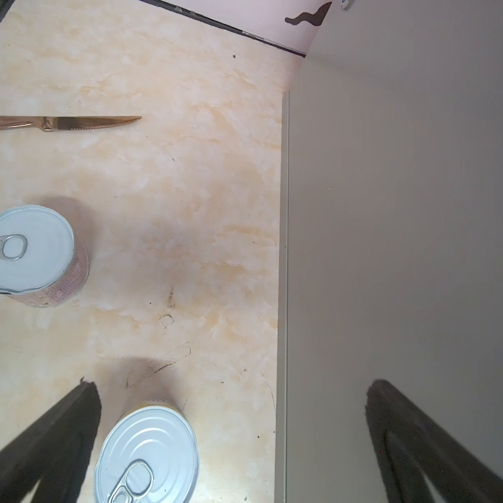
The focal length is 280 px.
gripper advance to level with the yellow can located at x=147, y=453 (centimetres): 6.0
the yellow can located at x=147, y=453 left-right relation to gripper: left
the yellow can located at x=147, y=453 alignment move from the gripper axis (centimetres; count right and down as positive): -6.0, 13.9
